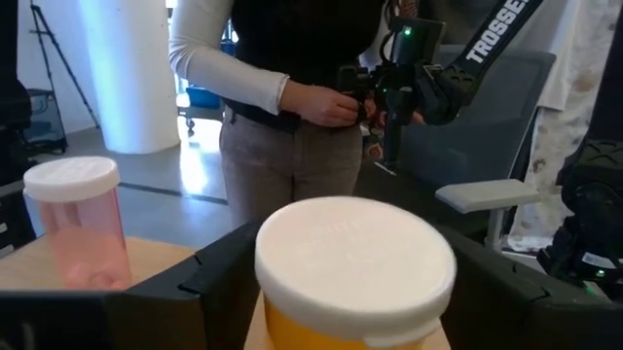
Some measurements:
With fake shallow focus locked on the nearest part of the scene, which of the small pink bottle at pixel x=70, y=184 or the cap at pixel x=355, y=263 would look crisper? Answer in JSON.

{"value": "the cap"}

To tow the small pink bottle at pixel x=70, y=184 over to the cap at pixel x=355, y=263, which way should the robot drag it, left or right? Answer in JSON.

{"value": "right"}

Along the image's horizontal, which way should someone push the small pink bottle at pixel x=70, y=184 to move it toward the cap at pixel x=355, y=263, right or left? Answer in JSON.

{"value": "right"}

